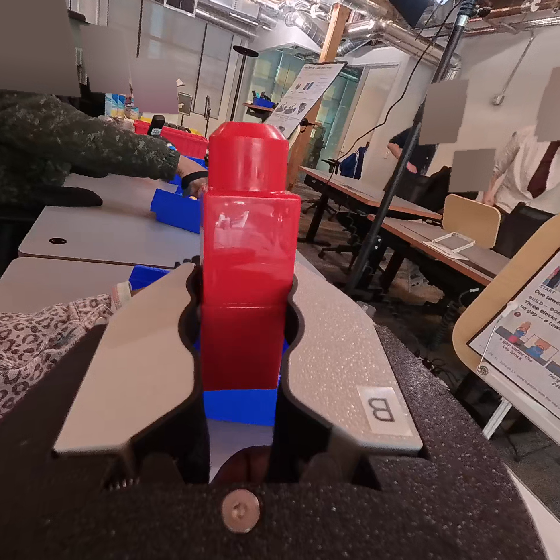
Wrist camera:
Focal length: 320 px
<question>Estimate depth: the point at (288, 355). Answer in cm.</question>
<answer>8.4 centimeters</answer>
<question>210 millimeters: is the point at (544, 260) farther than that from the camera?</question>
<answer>Yes</answer>
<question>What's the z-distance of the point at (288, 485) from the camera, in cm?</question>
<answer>5.3 centimeters</answer>
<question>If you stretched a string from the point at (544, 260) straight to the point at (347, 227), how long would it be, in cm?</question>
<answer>230.6 centimeters</answer>
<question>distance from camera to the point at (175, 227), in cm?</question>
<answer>96.2 centimeters</answer>
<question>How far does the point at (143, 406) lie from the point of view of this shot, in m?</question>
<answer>0.066 meters</answer>
